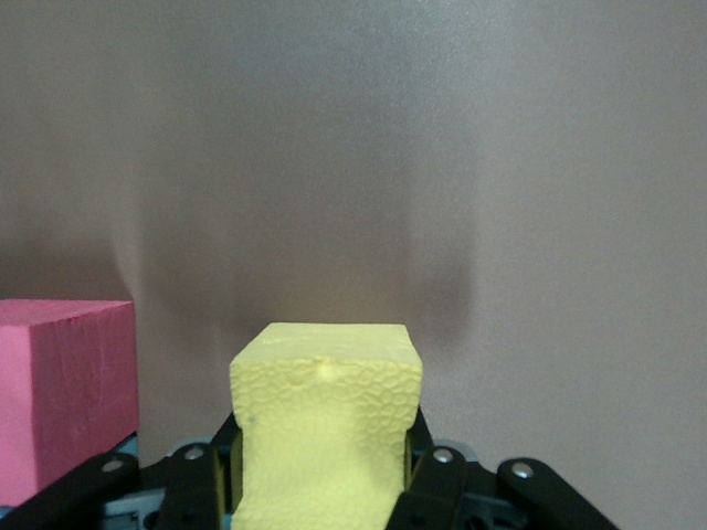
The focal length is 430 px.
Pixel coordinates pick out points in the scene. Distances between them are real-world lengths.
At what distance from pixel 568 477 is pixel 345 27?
0.220 metres

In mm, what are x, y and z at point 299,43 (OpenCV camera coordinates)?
(-24, -97, 182)

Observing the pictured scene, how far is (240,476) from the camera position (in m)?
0.133

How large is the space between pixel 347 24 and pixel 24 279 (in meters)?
0.184

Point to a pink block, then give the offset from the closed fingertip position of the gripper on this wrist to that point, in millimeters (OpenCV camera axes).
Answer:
(65,391), offset (-93, -19, -14)

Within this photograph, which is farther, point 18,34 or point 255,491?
point 18,34

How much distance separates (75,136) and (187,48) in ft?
0.208

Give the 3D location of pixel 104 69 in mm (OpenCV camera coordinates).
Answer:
(-111, -88, 186)

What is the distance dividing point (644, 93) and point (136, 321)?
24.1 centimetres

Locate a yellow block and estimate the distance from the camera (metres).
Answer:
(326,424), 0.128 metres

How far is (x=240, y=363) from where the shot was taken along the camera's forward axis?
127 millimetres

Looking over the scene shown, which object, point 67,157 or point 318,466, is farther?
point 67,157

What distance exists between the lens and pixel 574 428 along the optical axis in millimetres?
188

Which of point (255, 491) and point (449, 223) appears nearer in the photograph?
point (255, 491)

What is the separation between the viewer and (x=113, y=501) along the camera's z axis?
0.333 ft

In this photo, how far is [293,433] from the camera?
128 mm

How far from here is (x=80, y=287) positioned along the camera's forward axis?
19.3cm

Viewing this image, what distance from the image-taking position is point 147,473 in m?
0.113

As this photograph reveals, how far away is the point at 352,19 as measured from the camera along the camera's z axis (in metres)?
0.180
